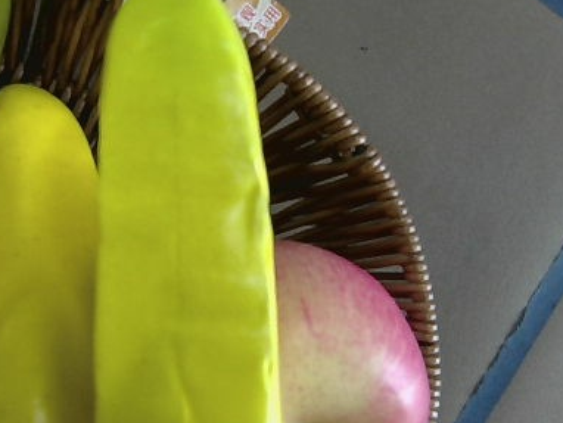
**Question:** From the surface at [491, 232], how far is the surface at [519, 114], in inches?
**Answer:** 1.8 inches.

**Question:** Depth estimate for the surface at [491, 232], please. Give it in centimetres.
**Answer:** 26.1 centimetres.

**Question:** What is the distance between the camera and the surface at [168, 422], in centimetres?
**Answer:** 8.7 centimetres.

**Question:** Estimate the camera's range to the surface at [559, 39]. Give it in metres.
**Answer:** 0.263 metres.

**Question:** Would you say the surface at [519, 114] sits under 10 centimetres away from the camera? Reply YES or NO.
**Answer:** NO.

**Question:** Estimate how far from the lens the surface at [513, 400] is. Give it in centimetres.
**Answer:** 26.5 centimetres.

